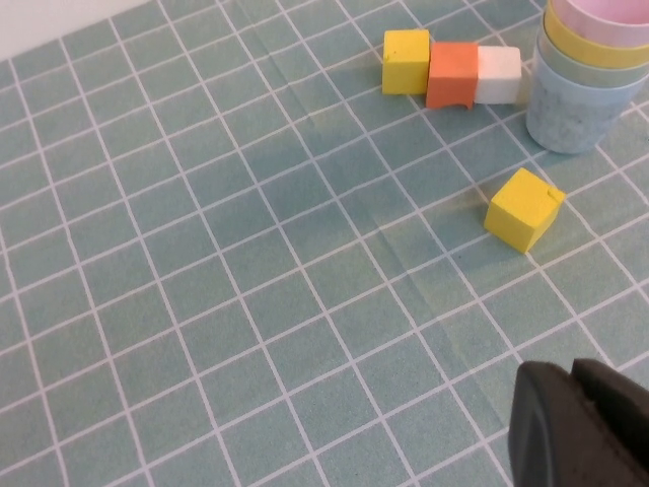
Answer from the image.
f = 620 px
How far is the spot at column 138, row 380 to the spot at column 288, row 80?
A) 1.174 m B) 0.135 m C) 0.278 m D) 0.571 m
C
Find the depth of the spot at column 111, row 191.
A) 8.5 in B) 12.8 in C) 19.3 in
C
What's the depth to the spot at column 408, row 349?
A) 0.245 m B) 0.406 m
B
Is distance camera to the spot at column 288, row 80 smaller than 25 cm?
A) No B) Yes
A
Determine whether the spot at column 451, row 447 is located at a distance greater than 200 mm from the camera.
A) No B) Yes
B
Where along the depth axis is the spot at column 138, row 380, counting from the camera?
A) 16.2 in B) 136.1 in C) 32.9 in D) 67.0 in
A
